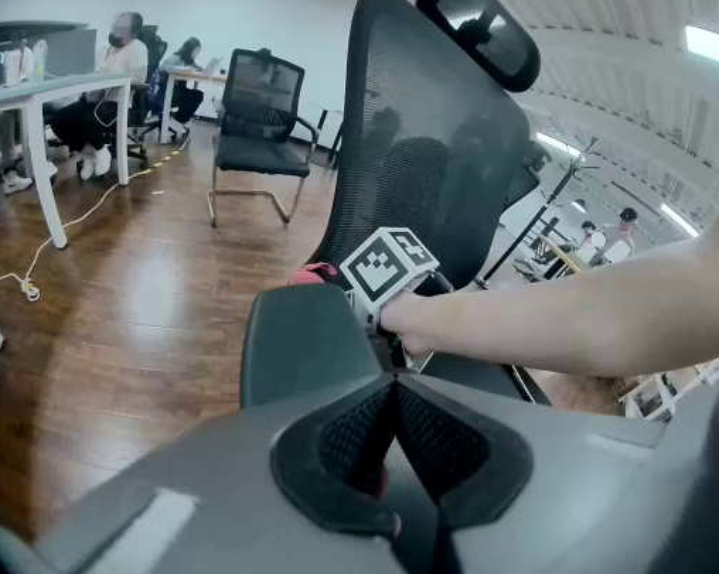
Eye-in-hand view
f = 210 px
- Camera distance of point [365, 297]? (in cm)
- Approximately 21.8 centimetres
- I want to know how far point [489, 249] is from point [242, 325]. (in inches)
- Approximately 33.5 inches
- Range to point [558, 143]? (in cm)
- Approximately 237.3 centimetres
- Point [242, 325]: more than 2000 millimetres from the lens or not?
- No
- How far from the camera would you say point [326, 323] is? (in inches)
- Approximately 5.3 inches
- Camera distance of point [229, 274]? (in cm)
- Approximately 89.9 centimetres
